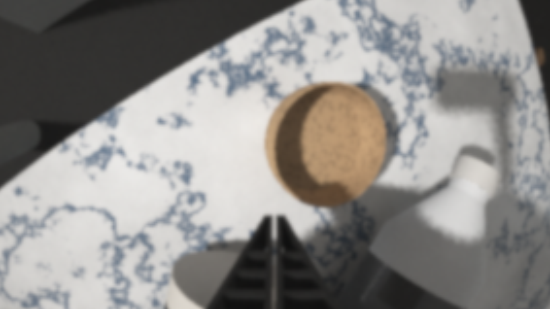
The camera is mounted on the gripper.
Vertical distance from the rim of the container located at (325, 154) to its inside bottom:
0.7 inches
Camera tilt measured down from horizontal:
69°
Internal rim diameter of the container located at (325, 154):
2.3 inches
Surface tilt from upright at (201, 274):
0°
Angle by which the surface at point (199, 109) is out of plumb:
90°
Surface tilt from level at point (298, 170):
0°
